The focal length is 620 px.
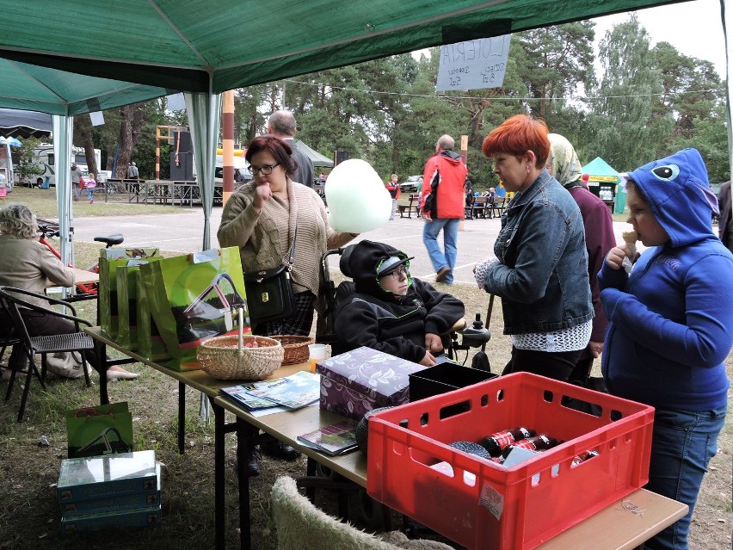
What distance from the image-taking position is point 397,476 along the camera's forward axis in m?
1.29

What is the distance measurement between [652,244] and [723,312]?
26 centimetres

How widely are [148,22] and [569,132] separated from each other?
42.1 m

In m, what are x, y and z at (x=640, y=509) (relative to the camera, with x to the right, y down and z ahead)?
(0.59, 0.51, 1.34)

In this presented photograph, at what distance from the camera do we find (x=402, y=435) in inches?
49.4

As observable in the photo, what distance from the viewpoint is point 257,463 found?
10.5ft

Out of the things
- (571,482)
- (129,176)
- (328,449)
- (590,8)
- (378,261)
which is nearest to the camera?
(571,482)

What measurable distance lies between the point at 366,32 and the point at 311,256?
1.12 meters

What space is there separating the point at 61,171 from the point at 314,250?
4.42 meters

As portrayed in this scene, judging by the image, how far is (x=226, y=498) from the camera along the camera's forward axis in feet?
9.84

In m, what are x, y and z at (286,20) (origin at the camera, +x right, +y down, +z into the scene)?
(-0.37, -1.17, 2.85)

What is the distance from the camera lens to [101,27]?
3.18 metres

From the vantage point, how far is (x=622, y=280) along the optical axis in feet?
6.20

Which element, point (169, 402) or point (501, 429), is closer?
point (501, 429)

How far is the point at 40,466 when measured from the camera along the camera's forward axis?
3.36 meters

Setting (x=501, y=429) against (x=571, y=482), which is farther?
(x=501, y=429)

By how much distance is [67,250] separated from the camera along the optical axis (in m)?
6.44

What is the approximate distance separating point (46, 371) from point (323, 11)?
3573mm

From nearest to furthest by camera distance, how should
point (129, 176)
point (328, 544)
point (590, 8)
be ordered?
point (328, 544), point (590, 8), point (129, 176)

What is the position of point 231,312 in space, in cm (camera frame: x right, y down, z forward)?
(-52, 14, 239)

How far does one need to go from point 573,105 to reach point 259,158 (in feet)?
143

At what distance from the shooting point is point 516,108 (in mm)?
38375

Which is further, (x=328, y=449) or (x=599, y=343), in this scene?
(x=599, y=343)
